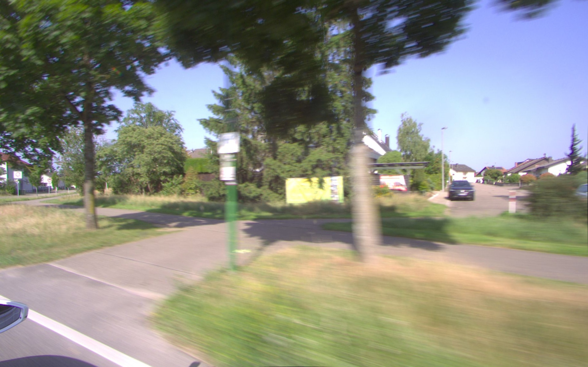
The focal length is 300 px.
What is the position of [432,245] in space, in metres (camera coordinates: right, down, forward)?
(3.04, 1.20, 6.63)

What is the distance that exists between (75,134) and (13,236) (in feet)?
92.7

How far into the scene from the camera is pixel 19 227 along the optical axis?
8616 millimetres

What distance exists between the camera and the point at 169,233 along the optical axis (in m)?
8.45

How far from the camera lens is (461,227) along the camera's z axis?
818cm

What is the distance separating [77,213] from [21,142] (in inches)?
407

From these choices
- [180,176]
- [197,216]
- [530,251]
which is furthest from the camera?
[180,176]

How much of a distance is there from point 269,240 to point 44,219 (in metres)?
8.19

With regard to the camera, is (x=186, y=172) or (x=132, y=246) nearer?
(x=132, y=246)

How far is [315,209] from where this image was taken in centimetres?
1460

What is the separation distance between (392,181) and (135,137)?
74.4 ft

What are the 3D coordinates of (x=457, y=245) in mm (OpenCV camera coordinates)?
(3616, 1210, 6685)

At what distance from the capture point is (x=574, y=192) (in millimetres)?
9079

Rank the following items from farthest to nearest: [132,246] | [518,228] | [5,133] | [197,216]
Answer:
[5,133] → [197,216] → [518,228] → [132,246]

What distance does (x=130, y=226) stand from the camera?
911 centimetres

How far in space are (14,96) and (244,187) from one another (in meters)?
13.9

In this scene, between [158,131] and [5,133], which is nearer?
[5,133]

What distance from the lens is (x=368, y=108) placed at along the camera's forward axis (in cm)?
467

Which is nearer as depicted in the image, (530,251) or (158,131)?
(530,251)

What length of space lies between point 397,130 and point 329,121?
41676 millimetres

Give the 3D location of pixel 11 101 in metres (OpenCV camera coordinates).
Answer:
(-5.79, -1.74, 6.15)

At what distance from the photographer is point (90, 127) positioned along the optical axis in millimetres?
8710

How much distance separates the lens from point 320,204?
1530cm
